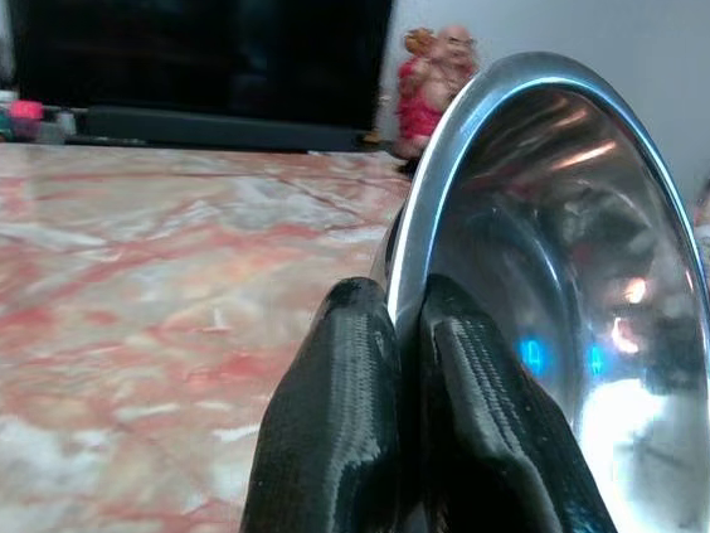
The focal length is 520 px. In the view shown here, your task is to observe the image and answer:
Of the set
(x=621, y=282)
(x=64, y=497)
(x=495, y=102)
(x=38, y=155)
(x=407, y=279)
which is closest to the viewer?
(x=407, y=279)

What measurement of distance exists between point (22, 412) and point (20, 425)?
0.034 feet

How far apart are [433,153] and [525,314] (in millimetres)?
106

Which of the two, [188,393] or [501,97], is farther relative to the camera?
[188,393]

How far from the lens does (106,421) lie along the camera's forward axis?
1.013ft

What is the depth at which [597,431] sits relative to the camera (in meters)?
0.190

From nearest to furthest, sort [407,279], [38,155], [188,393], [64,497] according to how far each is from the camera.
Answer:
[407,279] < [64,497] < [188,393] < [38,155]

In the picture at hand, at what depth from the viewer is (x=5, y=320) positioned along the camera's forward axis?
15.09 inches

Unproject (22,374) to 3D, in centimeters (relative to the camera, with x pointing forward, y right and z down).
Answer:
(33.4, -21.7, 7.1)

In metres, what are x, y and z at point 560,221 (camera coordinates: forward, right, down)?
(0.182, 0.073, -0.016)

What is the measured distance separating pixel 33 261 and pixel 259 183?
1.171 ft

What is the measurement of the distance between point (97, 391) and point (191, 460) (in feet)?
0.286

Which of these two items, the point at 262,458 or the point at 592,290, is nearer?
the point at 262,458

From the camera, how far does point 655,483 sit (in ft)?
0.592

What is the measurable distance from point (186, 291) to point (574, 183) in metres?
0.361

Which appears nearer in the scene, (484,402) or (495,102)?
(484,402)

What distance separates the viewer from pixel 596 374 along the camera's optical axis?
0.194 meters

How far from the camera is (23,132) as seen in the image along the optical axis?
1228mm

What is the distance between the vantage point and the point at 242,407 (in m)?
0.335

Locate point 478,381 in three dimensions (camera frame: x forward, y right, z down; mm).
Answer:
(65, 16, 15)

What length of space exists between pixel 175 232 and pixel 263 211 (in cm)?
12.9

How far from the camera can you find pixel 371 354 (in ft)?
0.221

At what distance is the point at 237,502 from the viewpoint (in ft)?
0.897
